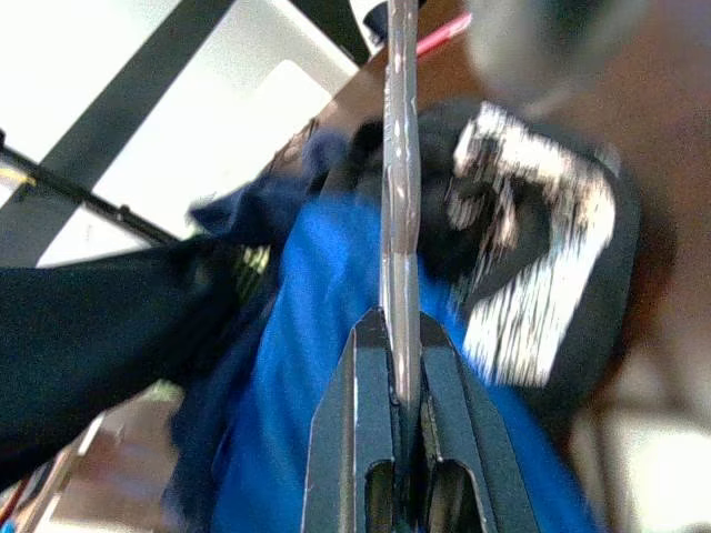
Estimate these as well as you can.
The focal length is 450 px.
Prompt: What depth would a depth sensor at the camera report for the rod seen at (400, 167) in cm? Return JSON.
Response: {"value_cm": 8.4}

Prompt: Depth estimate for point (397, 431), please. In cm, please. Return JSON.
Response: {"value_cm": 7.0}

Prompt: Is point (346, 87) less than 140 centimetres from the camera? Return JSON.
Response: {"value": true}

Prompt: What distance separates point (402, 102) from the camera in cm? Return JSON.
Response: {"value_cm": 8.7}

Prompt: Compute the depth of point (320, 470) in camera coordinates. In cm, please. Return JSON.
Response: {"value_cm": 6.5}

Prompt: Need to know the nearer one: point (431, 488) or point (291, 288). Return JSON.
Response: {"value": "point (431, 488)"}

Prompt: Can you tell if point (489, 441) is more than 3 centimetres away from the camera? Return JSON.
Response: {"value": true}

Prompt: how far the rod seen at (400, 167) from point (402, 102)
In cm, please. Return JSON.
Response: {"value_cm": 1.3}

